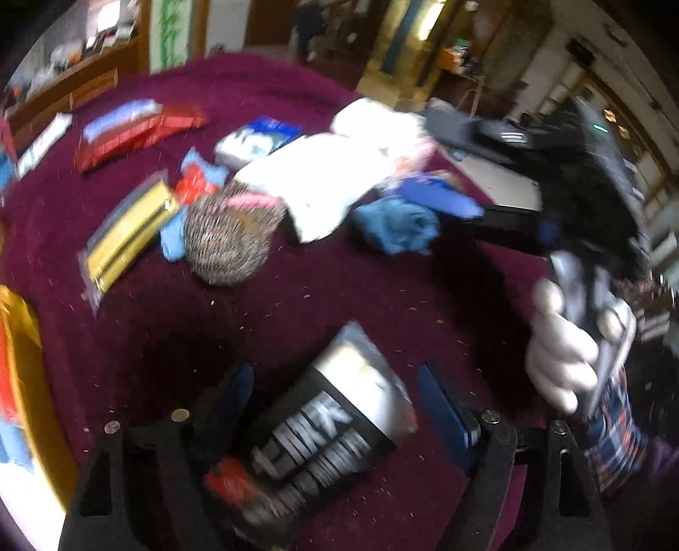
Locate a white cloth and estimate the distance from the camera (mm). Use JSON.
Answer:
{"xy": [322, 177], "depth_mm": 170}

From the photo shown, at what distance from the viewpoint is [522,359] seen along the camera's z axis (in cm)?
19.2

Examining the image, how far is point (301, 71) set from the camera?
15.17 inches

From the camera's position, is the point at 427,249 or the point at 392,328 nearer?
the point at 392,328

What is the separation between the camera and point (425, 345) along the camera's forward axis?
17.5 centimetres

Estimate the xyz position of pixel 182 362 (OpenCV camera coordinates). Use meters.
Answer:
(-0.091, 0.042, 0.132)

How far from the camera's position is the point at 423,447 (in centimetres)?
14.1

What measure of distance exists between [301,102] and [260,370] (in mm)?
367

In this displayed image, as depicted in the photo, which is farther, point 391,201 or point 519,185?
point 519,185

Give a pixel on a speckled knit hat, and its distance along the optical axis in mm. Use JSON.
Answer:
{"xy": [228, 242], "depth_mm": 131}

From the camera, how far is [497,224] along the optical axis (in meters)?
0.16

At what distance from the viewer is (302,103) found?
30.9 centimetres

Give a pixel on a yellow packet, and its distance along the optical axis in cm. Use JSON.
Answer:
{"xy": [127, 233], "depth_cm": 12.8}

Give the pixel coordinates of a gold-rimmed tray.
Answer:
(21, 381)

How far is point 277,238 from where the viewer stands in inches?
7.42

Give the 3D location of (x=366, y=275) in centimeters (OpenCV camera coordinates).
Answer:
(2.3, -1.2, 19.1)

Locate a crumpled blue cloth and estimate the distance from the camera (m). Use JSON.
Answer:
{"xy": [395, 224], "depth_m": 0.166}

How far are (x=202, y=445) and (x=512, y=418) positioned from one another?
0.733 feet

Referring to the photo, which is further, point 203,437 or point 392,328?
point 392,328

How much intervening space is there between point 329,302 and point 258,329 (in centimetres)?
5.1

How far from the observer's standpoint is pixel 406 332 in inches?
6.98

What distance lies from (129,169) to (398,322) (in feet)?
0.99

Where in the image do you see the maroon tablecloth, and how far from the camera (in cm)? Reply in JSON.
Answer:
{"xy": [348, 296], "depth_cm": 18.0}
